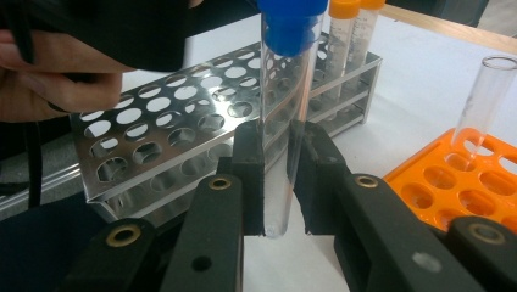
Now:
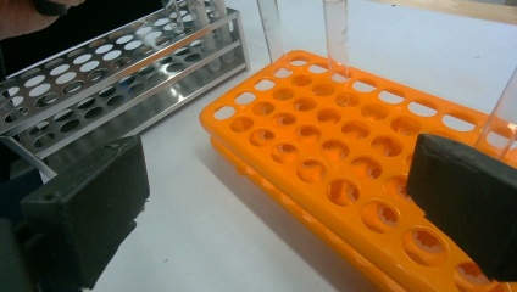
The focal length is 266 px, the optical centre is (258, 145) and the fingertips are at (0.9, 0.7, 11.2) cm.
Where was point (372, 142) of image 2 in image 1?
out of view
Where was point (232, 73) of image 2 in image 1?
[347, 126]
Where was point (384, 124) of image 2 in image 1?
out of view
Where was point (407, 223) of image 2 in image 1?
out of view
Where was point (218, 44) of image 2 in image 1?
[343, 91]
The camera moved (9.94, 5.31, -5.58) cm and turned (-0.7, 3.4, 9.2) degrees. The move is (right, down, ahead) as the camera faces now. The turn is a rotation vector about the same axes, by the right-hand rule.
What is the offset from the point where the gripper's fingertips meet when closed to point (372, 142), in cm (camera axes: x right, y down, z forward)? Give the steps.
In image 1: out of view, so can't triangulate
Depth by eye ≈ 16.8 cm
Right of the camera = (x − centre x) × depth ÷ focal length = (372 − 258) × 16.8 ÷ 266 = 7.2 cm
Down from the camera = (y − centre y) × depth ÷ focal length = (142 − 145) × 16.8 ÷ 266 = -0.2 cm
Offset = (right, down, depth) − fingertips = (7.2, -0.2, 16.8) − (0.9, 0.7, 11.2) = (6.3, -0.9, 5.6) cm
Would closing now pinch that exact spot? no
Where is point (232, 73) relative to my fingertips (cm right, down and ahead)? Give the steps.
In image 1: (347, 126)
Lens distortion: small
Without the rotation = (347, 126) rotated by (0.7, -3.4, -9.2) degrees = (326, 111)
Disparity in x = 326 − 232 = 94 px
Pixels from centre = 326 − 258 = 68 px
Depth = (focal length × move right − pixels from centre × move ahead) ÷ disparity = (266 × 9.94 − 68 × (-5.58)) ÷ 94 = (2644.04 − (-379.44)) ÷ 94 = 3023.48 ÷ 94 = 32.2 cm
Right of the camera = (x − centre x) × depth ÷ focal length = (232 − 258) × 32.2 ÷ 266 = -3.1 cm
Down from the camera = (y − centre y) × depth ÷ focal length = (73 − 145) × 32.2 ÷ 266 = -8.7 cm
Offset = (right, down, depth) − fingertips = (-3.1, -8.7, 32.2) − (0.9, 0.7, 11.2) = (-4.0, -9.4, 21.0) cm
Would closing now pinch that exact spot? no
